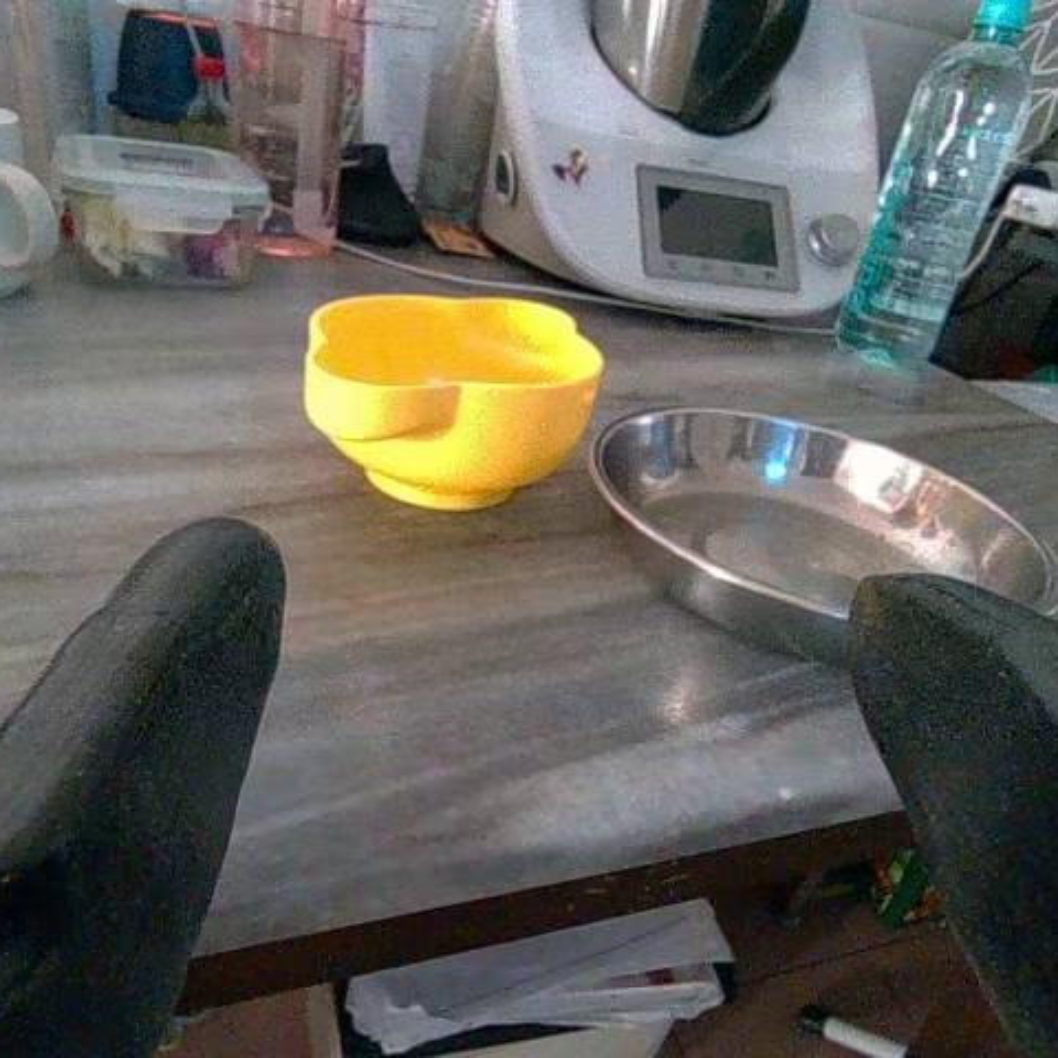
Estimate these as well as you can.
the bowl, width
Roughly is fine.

10 centimeters

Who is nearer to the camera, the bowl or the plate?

the bowl

